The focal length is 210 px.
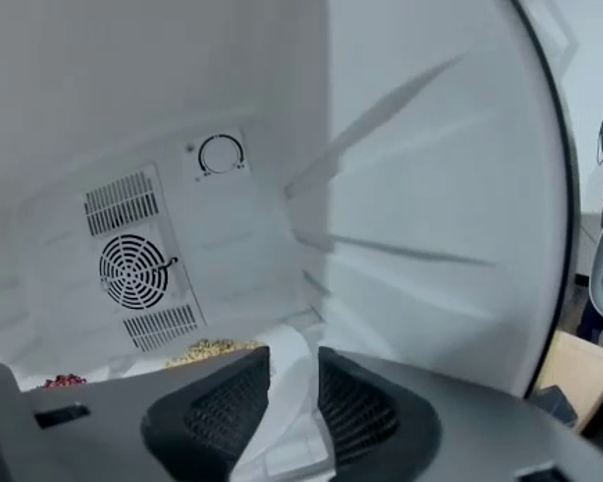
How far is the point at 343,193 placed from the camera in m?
0.088

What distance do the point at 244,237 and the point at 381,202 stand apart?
0.555ft

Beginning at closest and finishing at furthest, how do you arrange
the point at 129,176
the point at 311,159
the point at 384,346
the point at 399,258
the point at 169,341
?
the point at 399,258 → the point at 384,346 → the point at 311,159 → the point at 129,176 → the point at 169,341

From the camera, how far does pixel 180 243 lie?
0.197 metres

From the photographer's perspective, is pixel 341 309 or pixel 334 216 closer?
pixel 334 216

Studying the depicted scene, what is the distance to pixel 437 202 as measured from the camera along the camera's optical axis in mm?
46

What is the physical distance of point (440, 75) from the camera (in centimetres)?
3.3

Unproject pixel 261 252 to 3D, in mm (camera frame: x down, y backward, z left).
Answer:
(12, -218, 42)

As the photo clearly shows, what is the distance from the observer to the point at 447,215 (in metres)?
0.044

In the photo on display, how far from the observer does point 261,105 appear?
179 millimetres

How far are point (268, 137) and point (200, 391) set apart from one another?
0.657 ft

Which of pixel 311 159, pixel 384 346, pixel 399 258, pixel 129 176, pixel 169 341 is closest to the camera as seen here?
pixel 399 258

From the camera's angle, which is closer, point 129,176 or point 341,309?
point 341,309

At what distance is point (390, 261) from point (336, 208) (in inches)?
1.54

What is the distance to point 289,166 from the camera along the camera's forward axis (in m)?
0.155

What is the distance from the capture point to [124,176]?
0.174 m

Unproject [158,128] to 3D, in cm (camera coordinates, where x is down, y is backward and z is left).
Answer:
(-11.4, -17.0, 14.1)

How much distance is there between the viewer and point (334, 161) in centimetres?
8.7

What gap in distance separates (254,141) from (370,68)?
0.173 m

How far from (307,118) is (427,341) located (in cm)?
11.1

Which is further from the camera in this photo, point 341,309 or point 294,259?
point 294,259

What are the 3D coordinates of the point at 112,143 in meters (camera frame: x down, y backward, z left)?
(-0.101, -0.158, 0.190)

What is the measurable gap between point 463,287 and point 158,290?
24.5 cm
